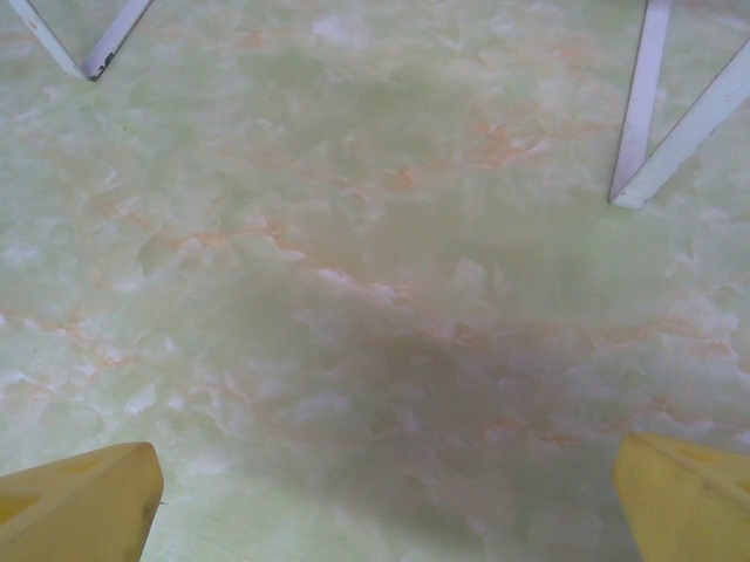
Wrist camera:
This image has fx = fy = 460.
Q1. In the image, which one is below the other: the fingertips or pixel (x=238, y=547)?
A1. Pixel (x=238, y=547).

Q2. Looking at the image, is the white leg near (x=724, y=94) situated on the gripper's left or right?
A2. Right.

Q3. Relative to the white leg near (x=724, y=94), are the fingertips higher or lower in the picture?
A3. Lower.

